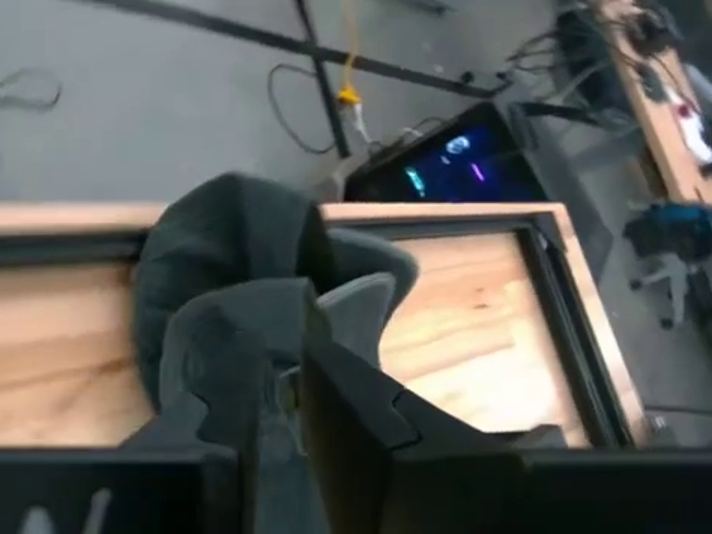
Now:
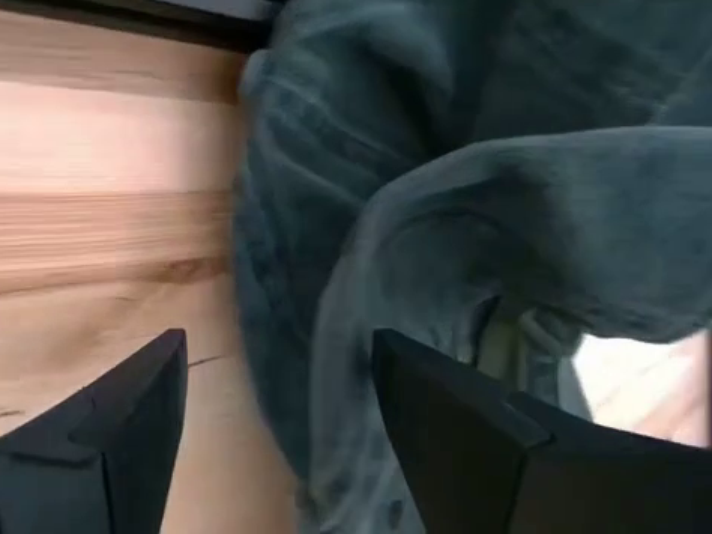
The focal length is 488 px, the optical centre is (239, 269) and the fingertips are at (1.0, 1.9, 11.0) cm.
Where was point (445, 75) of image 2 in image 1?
[227, 259]
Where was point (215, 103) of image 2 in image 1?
[119, 288]
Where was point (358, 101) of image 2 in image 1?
[185, 279]
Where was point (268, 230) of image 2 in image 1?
[147, 343]
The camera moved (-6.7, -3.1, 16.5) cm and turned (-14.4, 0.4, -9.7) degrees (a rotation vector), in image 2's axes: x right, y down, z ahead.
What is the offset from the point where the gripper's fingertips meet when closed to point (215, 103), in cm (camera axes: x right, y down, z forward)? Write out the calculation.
Match in image 1: (119, 288)
Lens distortion: small
Without the rotation = (119, 288) rotated by (14.4, -0.4, 9.7) degrees = (121, 143)
Shift in x = 121 − 215 = -94 px
Pixels from centre = 121 − 239 = -118 px
Depth = (focal length × move right − pixels from centre × move ahead) ÷ shift = (488 × (-6.7) − (-118) × 16.5) ÷ (-94) = (-3269.6 − (-1947)) ÷ (-94) = -1322.6 ÷ (-94) = 14.1 cm
Right of the camera = (x − centre x) × depth ÷ focal length = (215 − 239) × 14.1 ÷ 488 = -0.7 cm
Down from the camera = (y − centre y) × depth ÷ focal length = (103 − 269) × 14.1 ÷ 488 = -4.8 cm
From the fingertips = (right, down, depth) − fingertips = (-0.7, -4.8, 14.1) − (1.0, 1.9, 11.0) = (-1.7, -6.7, 3.1) cm
Would the fingertips close on that exact spot? no
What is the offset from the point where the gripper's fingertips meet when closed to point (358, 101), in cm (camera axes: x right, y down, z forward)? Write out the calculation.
Match in image 1: (185, 279)
Lens distortion: small
Without the rotation = (185, 279) rotated by (14.4, -0.4, 9.7) degrees = (190, 145)
Shift in x = 190 − 358 = -168 px
Pixels from centre = 190 − 239 = -49 px
Depth = (focal length × move right − pixels from centre × move ahead) ÷ shift = (488 × (-6.7) − (-49) × 16.5) ÷ (-168) = (-3269.6 − (-808.5)) ÷ (-168) = -2461.1 ÷ (-168) = 14.6 cm
Right of the camera = (x − centre x) × depth ÷ focal length = (358 − 239) × 14.6 ÷ 488 = 3.6 cm
Down from the camera = (y − centre y) × depth ÷ focal length = (101 − 269) × 14.6 ÷ 488 = -5.0 cm
From the fingertips = (right, down, depth) − fingertips = (3.6, -5.0, 14.6) − (1.0, 1.9, 11.0) = (2.6, -6.9, 3.6) cm
Would the fingertips close on that exact spot? no
